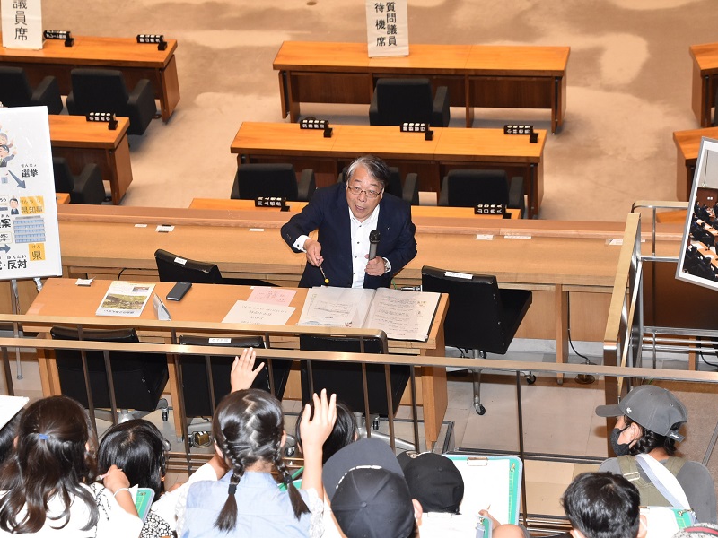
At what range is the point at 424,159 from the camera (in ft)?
53.7

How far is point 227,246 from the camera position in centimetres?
1292

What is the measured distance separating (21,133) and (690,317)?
3520 mm

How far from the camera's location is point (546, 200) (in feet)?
56.7

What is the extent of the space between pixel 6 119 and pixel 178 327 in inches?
122

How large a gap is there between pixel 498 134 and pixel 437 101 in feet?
5.44

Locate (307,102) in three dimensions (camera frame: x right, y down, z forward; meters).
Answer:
(-0.46, -1.48, 19.98)

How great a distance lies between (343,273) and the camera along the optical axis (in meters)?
10.9

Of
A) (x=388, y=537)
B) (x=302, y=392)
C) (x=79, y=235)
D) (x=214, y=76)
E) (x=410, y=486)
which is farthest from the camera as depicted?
(x=214, y=76)

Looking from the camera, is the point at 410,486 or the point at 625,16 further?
the point at 625,16

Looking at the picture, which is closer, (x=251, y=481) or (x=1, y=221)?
(x=251, y=481)

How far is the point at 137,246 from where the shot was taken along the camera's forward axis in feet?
42.4

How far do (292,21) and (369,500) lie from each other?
17.8 m

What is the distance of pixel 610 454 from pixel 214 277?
337cm

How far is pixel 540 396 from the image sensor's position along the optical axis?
40.0 feet

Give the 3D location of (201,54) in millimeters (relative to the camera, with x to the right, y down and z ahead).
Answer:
(-1551, -2116, 22125)

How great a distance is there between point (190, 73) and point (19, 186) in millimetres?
10205

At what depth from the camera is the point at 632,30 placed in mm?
21516

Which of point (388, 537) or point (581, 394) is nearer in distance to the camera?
point (388, 537)

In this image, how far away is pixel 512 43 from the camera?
21.7m

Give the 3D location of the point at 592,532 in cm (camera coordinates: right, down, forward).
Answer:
(62, 70, 597)

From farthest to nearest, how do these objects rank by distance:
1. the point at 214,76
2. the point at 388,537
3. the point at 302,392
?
the point at 214,76 → the point at 302,392 → the point at 388,537

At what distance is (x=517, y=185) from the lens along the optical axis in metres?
15.6
